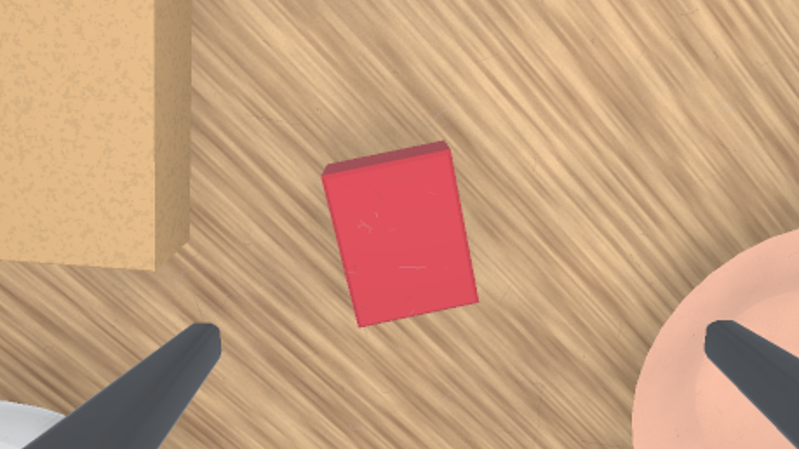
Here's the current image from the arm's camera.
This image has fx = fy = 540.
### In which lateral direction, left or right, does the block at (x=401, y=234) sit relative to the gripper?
The block at (x=401, y=234)? left.

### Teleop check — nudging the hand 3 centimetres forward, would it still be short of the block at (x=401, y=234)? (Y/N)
Y.

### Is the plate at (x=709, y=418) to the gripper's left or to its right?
right

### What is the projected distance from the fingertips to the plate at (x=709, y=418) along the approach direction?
Something like 9.8 centimetres.

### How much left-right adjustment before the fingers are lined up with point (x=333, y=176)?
3.9 centimetres left, approximately.

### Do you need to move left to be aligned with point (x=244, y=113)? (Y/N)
Y.

